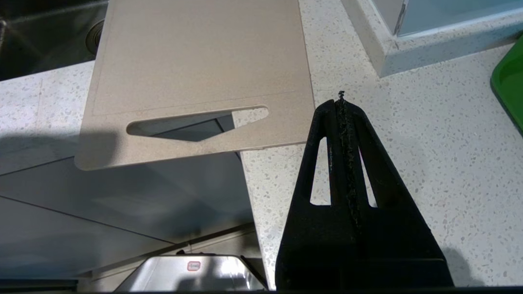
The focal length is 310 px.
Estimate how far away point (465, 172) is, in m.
0.307
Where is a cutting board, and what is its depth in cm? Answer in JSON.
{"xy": [201, 55], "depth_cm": 37.5}
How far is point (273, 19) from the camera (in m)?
0.396
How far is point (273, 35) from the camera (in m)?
0.385
